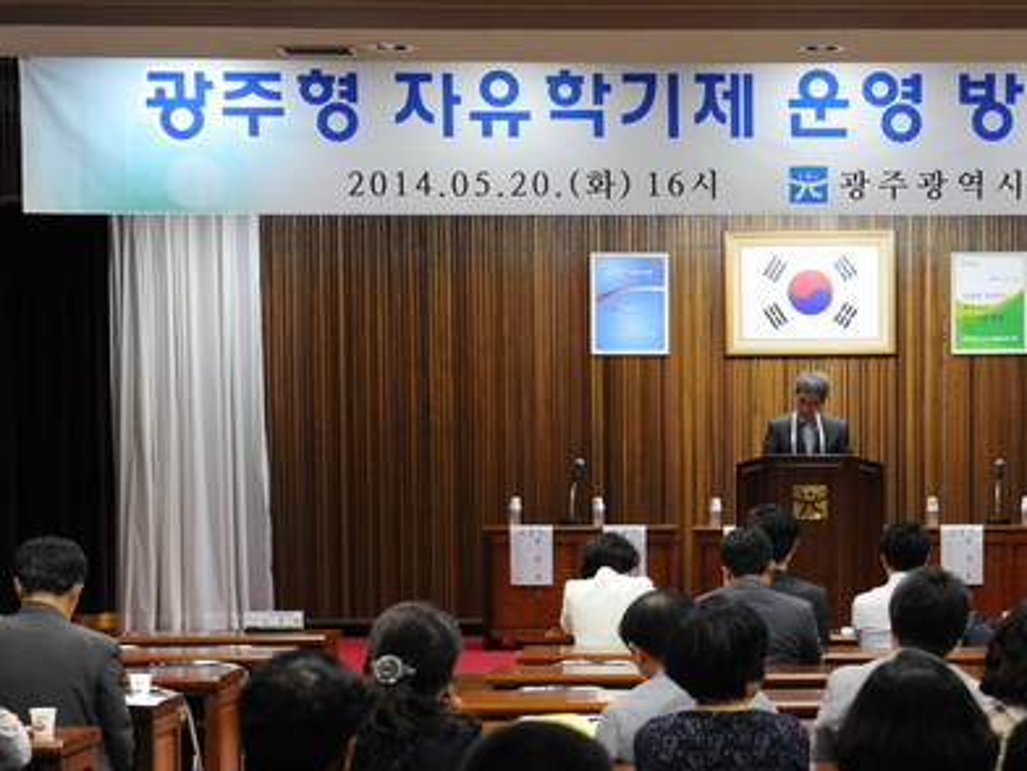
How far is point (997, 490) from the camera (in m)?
17.930
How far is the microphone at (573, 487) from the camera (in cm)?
1800.0
